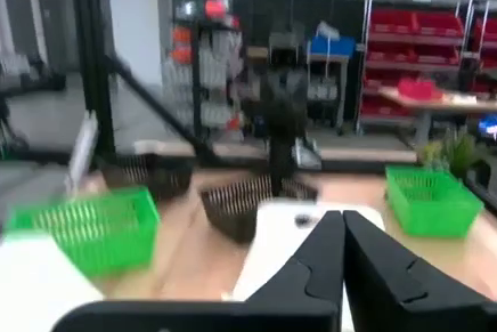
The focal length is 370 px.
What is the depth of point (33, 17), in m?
3.73
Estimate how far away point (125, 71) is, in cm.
67.7
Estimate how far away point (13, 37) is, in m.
3.74
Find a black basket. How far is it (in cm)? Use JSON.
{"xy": [162, 176], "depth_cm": 56.8}
